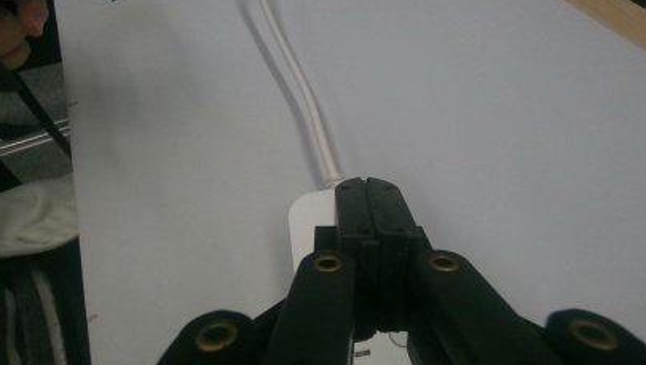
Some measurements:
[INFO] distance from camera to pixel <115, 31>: 14.1 in
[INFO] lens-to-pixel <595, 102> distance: 11.3 in
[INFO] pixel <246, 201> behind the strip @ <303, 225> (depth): 1.8 in
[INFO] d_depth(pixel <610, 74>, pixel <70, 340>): 2.5 in
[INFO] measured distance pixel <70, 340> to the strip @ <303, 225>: 7.3 in
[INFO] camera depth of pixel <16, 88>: 7.4 in
